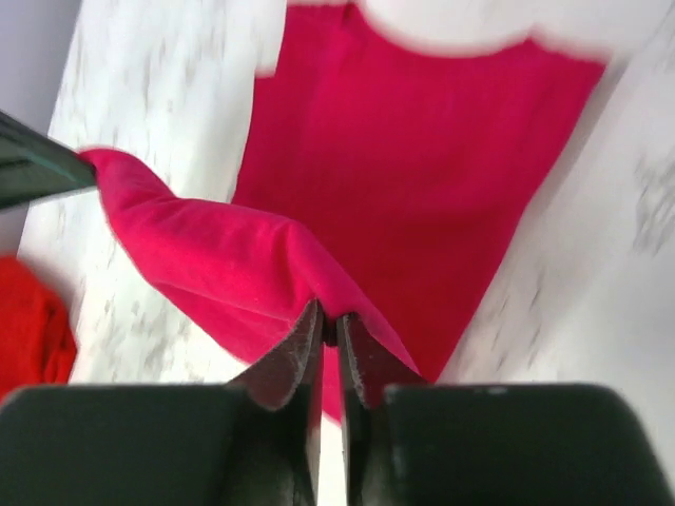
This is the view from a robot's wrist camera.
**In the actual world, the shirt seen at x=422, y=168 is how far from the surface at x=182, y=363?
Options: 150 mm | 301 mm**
301 mm

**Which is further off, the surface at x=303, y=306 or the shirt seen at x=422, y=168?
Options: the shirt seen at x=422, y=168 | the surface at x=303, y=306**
the shirt seen at x=422, y=168

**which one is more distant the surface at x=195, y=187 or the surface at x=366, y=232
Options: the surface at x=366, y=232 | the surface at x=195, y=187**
the surface at x=195, y=187

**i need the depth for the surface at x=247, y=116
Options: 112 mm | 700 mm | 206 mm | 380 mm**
380 mm

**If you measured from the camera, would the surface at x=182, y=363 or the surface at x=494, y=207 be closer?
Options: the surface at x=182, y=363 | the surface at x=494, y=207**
the surface at x=494, y=207

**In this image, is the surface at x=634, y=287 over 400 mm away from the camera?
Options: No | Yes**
No

